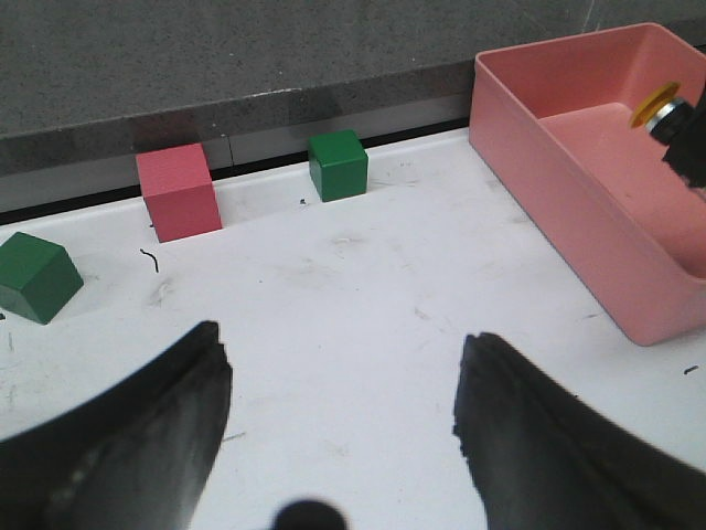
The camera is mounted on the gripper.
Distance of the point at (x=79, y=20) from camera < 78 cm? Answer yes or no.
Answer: yes
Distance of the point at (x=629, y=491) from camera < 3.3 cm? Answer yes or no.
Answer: no
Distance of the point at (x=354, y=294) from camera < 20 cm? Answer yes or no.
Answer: no
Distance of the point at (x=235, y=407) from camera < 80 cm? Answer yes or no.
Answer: yes
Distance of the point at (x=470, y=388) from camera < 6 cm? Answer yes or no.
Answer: no
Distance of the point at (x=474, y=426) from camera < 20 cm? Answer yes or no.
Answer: yes
